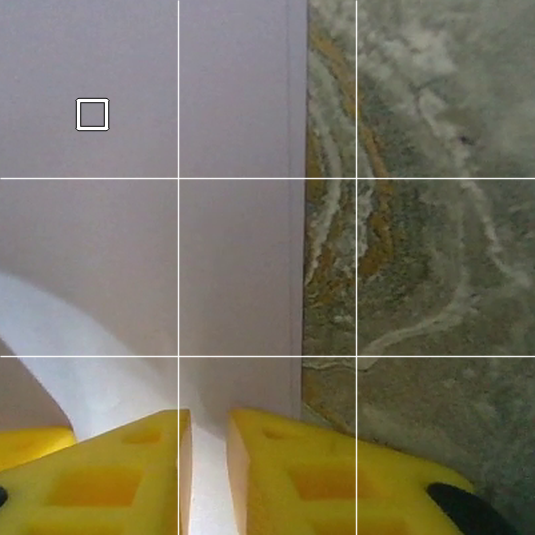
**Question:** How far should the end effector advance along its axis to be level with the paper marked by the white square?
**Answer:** 12mm

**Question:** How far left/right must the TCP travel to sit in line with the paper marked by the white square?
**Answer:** left: 20mm

